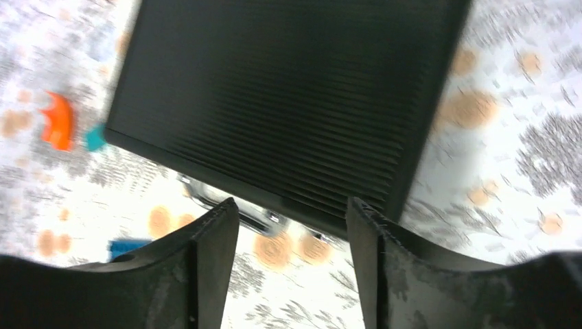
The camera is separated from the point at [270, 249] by 29 cm.
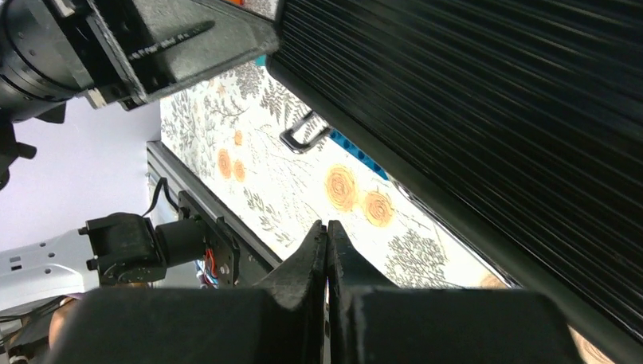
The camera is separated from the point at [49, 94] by 22 cm.
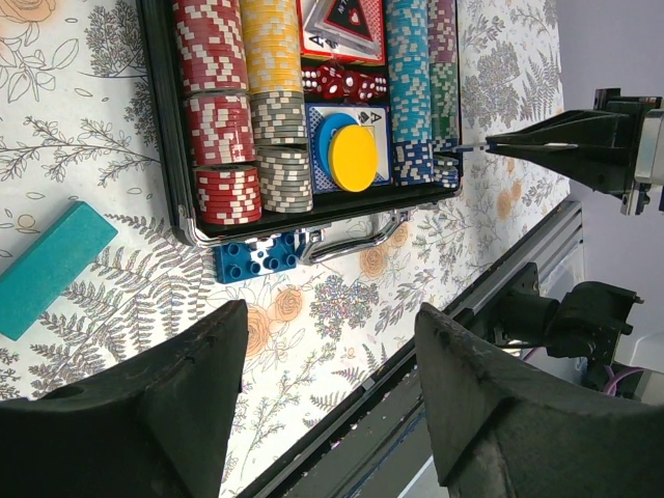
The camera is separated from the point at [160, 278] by 28 cm.
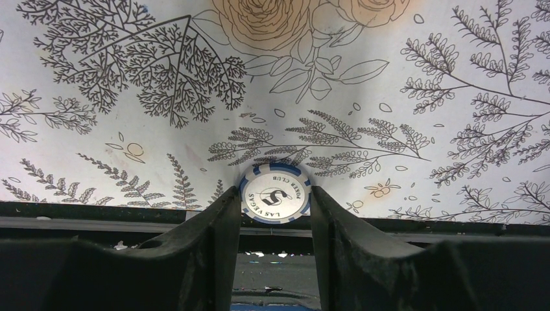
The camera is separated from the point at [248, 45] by 11 cm.
